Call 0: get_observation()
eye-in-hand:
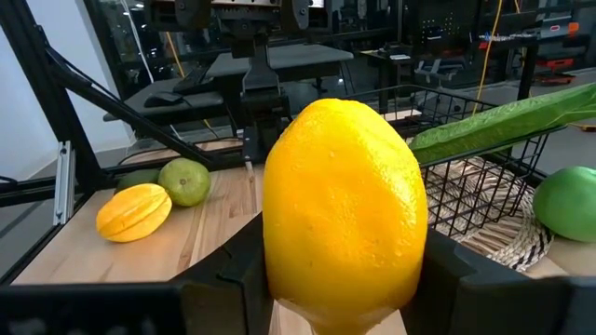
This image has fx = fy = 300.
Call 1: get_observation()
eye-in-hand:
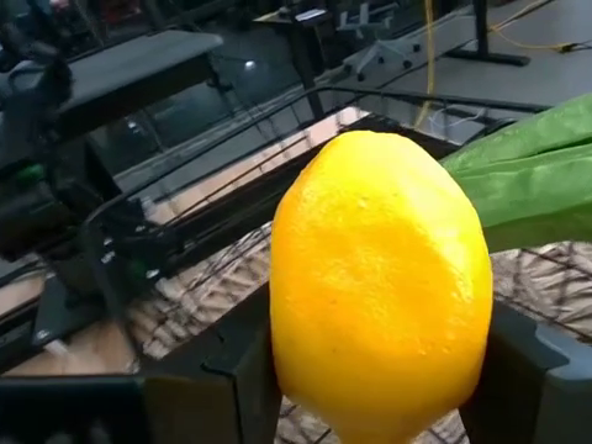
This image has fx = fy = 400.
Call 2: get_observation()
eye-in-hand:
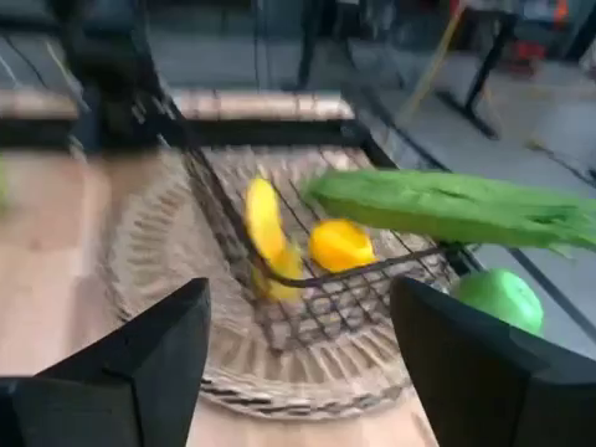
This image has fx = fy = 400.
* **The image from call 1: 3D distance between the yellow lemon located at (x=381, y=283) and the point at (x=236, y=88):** 3.46 m
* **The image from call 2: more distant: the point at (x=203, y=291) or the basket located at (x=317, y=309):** The basket located at (x=317, y=309)
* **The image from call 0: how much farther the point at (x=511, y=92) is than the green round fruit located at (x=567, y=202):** 2.95 m
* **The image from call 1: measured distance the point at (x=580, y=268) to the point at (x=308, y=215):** 0.26 m
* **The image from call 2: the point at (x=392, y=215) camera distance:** 0.34 m
